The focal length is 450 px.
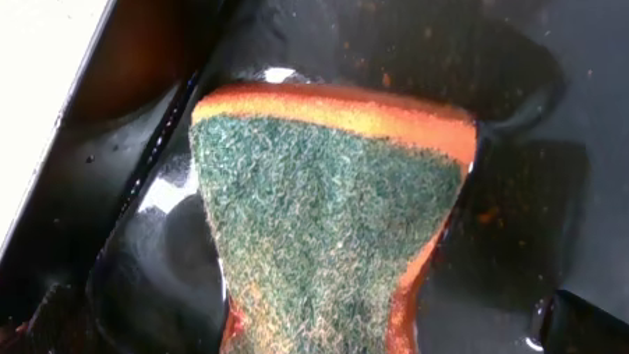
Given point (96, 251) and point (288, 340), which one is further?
point (96, 251)

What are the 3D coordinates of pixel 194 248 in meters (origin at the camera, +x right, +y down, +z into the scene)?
(-0.031, 0.018, 0.119)

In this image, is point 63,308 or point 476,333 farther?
point 476,333

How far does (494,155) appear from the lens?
105 mm

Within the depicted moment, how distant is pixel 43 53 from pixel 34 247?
56mm

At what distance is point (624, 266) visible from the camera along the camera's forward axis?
0.11 m

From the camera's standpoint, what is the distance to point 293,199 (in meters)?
0.09

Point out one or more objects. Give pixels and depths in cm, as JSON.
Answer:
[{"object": "green-and-orange sponge", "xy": [318, 226], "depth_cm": 9.3}]

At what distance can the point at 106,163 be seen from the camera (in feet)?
0.35

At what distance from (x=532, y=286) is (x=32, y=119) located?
0.471 feet

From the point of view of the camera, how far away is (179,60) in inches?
4.15

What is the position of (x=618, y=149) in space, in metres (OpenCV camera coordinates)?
(0.068, -0.006, 0.100)

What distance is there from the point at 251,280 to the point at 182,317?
0.118 ft

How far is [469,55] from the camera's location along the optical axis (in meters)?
0.10

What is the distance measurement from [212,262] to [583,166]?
9.3 centimetres

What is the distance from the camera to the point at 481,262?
11.2 cm

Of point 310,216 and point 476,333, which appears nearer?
point 310,216

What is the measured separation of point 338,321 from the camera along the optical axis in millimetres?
96
